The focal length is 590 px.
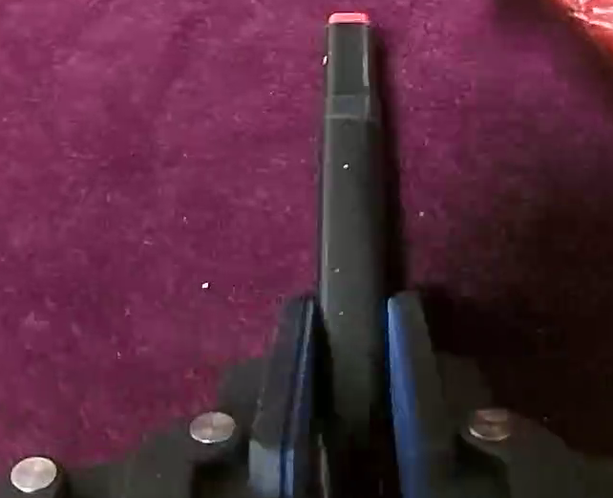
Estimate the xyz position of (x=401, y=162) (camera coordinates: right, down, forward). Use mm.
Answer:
(24, -22, 144)

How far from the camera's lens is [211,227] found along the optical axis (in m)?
0.145

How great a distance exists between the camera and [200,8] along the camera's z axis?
0.174 m

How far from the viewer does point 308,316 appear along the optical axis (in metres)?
0.112

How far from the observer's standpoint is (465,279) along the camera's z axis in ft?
0.429

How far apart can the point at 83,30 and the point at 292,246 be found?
0.110 metres

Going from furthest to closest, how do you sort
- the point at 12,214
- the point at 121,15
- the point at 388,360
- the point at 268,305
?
the point at 121,15 > the point at 12,214 > the point at 268,305 > the point at 388,360

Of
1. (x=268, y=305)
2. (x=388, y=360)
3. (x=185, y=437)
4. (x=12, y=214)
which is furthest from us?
(x=12, y=214)

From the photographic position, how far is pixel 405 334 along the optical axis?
0.103m

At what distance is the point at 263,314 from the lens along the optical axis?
0.445 feet

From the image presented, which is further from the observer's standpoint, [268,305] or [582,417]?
[268,305]

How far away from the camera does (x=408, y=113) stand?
0.488 ft

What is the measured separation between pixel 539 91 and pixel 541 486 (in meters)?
0.112

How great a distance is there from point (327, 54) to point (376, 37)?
0.84 inches

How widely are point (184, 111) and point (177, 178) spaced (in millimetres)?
21

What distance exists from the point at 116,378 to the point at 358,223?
0.069 meters

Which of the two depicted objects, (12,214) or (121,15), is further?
(121,15)

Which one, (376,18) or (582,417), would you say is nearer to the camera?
(582,417)

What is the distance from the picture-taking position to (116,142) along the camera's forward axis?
6.29 inches

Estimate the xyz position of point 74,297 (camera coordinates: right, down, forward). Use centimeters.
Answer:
(-6.0, 1.4, 14.4)

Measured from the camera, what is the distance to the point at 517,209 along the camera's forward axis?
5.30 inches

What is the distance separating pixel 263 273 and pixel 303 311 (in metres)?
0.029

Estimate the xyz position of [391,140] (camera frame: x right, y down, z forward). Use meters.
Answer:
(0.021, -0.028, 0.146)
